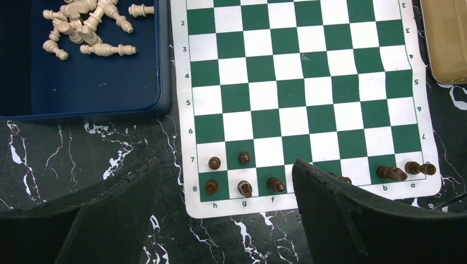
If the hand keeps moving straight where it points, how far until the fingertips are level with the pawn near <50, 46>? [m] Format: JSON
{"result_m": 0.195}
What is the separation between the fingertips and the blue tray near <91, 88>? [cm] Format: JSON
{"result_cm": 25.1}
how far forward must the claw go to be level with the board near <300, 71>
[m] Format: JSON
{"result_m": 0.185}
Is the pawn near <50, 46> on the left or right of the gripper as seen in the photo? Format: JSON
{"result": "left"}
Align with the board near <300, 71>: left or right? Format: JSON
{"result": "right"}
